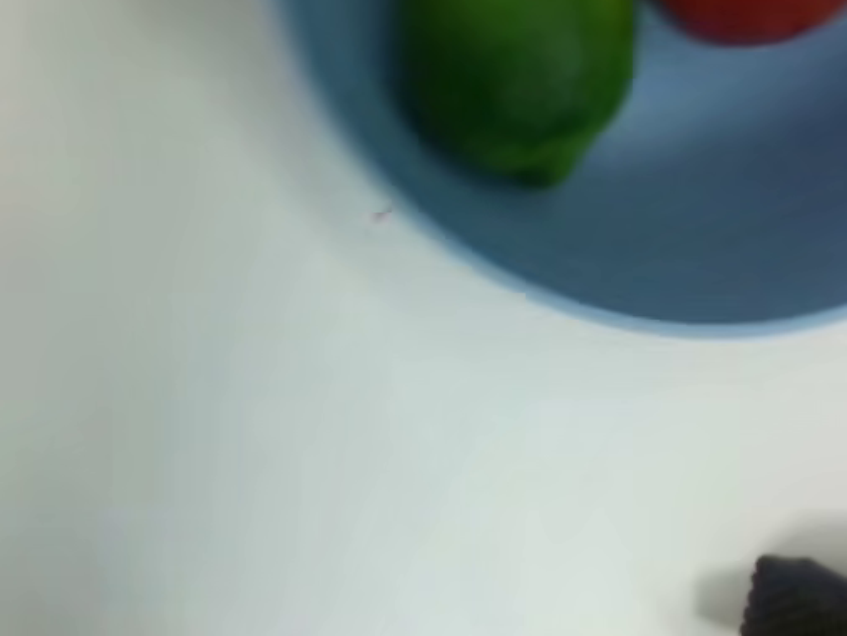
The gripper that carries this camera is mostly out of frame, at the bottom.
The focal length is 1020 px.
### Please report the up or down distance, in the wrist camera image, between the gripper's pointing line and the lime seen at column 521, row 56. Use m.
0.048 up

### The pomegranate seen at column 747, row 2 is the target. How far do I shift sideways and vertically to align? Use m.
0.120 right / 0.059 up

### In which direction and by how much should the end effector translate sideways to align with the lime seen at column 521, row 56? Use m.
0.055 right

